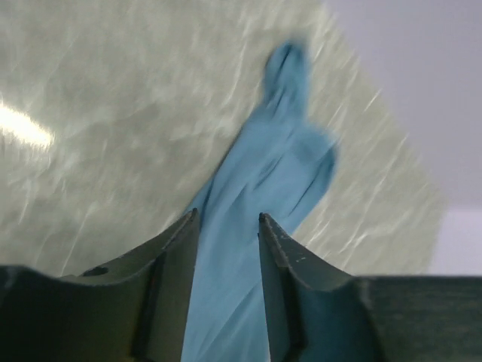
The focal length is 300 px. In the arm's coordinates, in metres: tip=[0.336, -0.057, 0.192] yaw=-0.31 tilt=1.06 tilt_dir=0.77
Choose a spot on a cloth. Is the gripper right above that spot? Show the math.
Cloth: pixel (276, 171)
Spot straight below the gripper: (115, 199)
Gap right in the picture ≈ 0.222 m
Gap up in the picture ≈ 0.034 m
Picture right, in the arm's axes = (cos(yaw), sin(yaw)) = (cos(-0.31), sin(-0.31)) = (0.952, -0.305)
Picture up, in the arm's axes = (-sin(yaw), cos(yaw)) = (0.305, 0.952)
Move = gap right × picture right + gap up × picture up = 0.222 × (0.952, -0.305) + 0.034 × (0.305, 0.952) = (0.222, -0.035) m
Goal = tip + move = (0.336, -0.057) + (0.222, -0.035) = (0.558, -0.092) m
Length of the move = √(0.222² + (-0.035)²) = 0.225 m
Lined up (within 0.02 m)? 0.225 ≥ 0.02, so no
